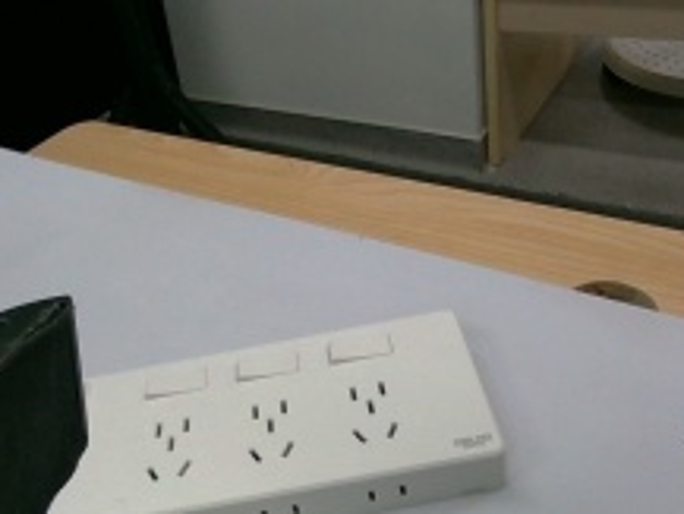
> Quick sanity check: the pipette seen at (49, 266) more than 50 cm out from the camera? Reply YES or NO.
Can't see any pipette
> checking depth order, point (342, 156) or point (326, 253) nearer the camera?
point (326, 253)
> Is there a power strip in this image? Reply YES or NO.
YES
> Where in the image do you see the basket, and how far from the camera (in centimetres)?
Basket not visible
